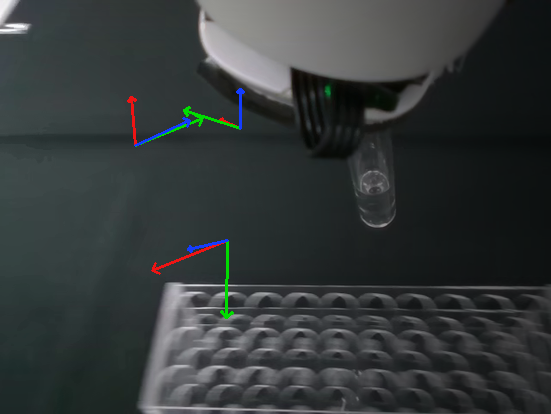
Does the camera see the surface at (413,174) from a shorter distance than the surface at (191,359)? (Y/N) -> N.
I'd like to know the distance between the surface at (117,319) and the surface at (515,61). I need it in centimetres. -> 46.5 centimetres.
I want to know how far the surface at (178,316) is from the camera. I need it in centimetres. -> 40.2 centimetres.
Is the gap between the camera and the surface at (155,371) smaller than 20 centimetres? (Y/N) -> N.
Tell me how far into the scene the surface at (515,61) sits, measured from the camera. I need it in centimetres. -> 55.3 centimetres.
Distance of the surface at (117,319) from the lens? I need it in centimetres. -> 42.1 centimetres.
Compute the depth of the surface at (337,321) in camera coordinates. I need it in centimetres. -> 40.0 centimetres.
